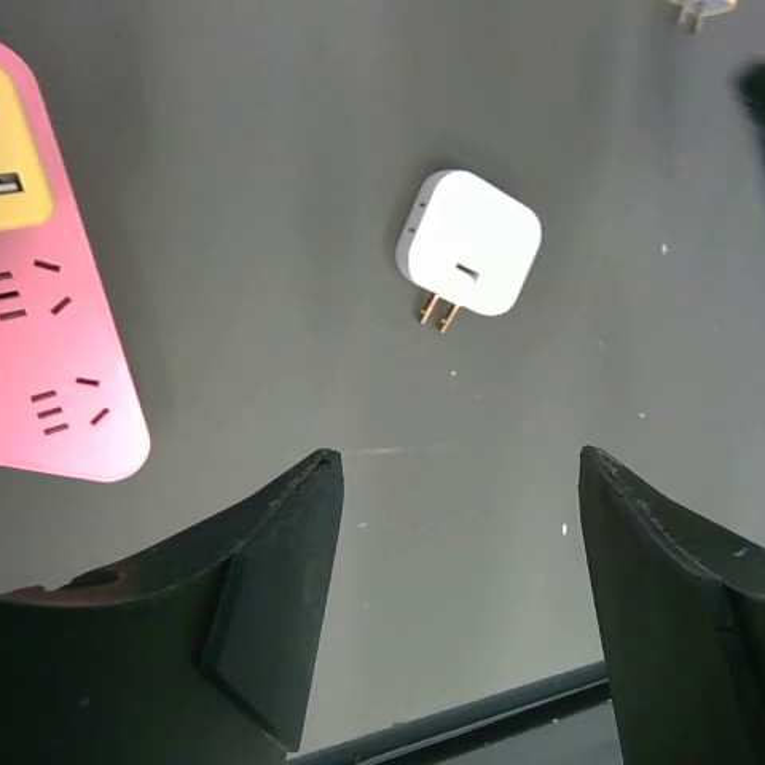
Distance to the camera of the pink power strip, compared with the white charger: closer.
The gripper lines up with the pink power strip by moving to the left.
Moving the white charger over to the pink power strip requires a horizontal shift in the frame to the left.
